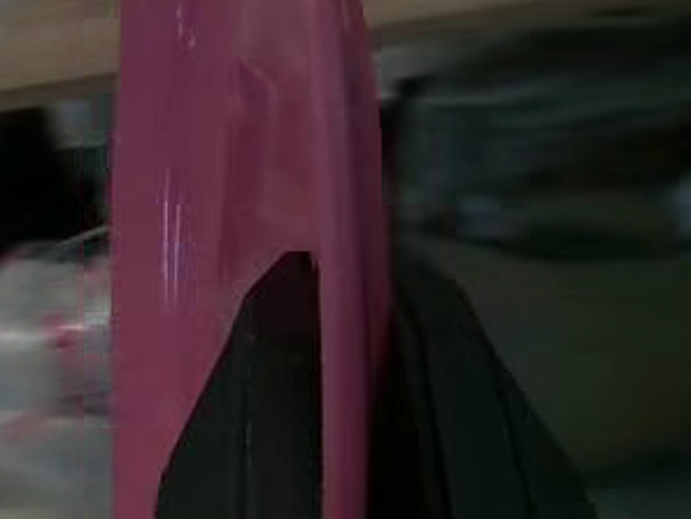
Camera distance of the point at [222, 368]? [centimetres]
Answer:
8.3
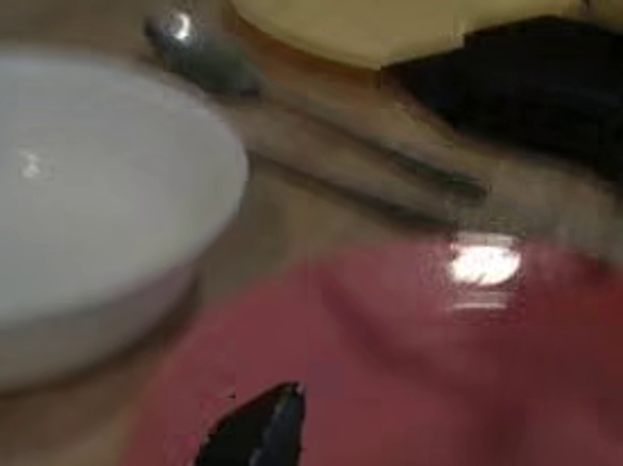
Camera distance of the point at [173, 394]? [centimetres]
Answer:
25.5
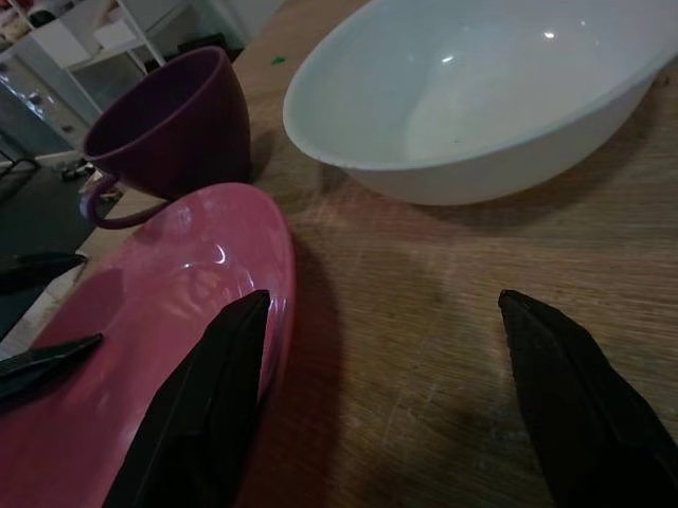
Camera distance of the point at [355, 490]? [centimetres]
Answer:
10.9
